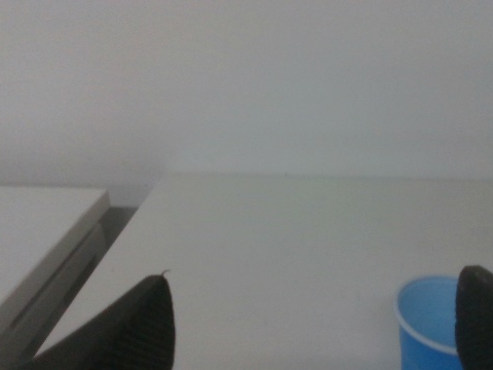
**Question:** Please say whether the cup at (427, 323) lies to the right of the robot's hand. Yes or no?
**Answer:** Yes.

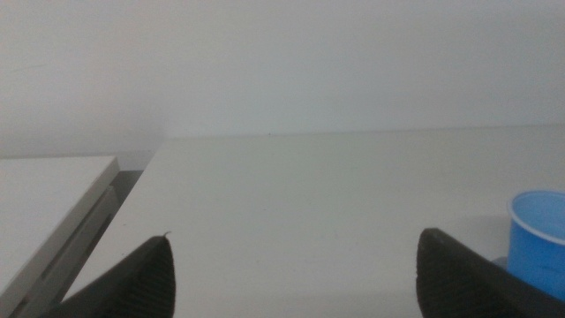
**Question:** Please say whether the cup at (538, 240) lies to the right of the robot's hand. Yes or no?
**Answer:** Yes.

